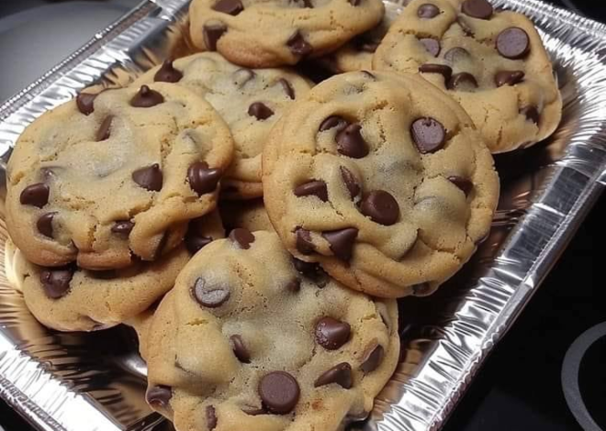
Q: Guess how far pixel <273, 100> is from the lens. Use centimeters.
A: ~37.5 centimeters.
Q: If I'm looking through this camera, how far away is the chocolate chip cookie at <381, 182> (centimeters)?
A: ~32.9 centimeters.
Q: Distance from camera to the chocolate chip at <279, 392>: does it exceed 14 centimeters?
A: Yes.
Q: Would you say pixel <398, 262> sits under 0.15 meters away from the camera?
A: No.
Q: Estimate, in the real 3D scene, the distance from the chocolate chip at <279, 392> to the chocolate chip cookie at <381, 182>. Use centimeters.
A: ~7.5 centimeters.
